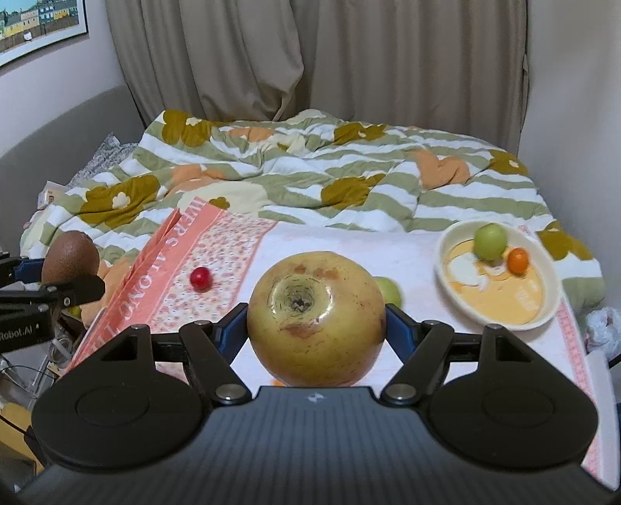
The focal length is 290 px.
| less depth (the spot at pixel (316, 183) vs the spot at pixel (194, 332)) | The spot at pixel (194, 332). |
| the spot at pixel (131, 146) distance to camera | 121 cm. |
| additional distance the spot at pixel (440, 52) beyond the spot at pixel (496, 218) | 34 cm. |
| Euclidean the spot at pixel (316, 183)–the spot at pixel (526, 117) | 110 cm. |
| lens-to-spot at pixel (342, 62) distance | 122 cm. |
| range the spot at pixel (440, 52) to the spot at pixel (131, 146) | 159 cm. |
